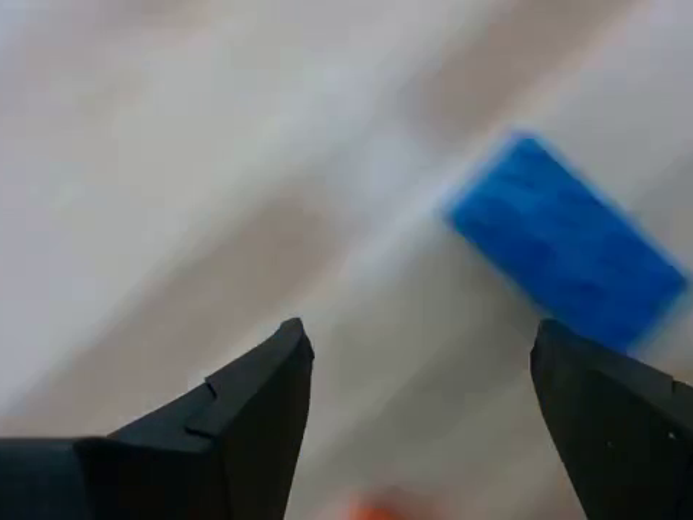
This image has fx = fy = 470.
Camera distance of the spot at pixel 461,41?
13.5 cm.
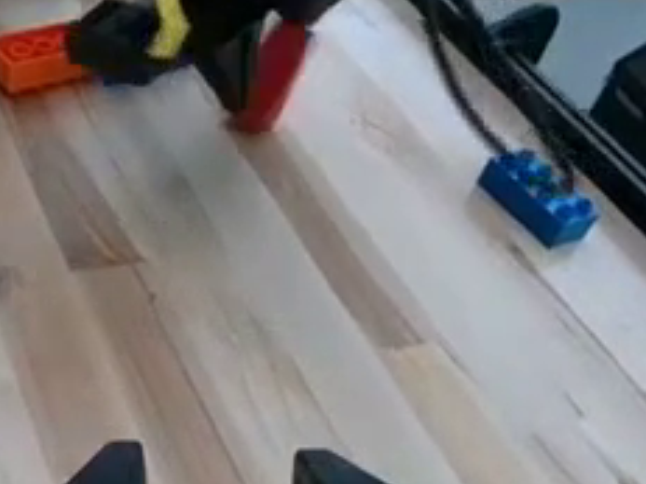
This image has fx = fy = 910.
Camera distance of the spot at pixel 348,29?
70.5 cm.
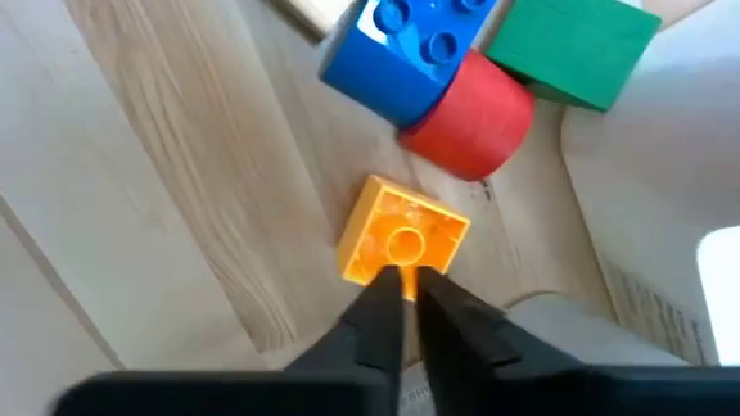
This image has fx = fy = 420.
Camera distance of the spot at pixel 30,116?
11.9 cm.
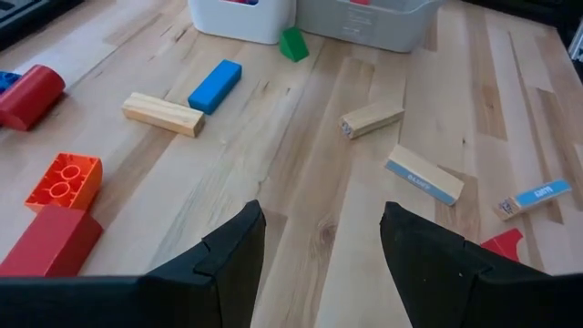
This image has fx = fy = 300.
Camera distance of the spot at pixel 419,140?
33.4 cm.
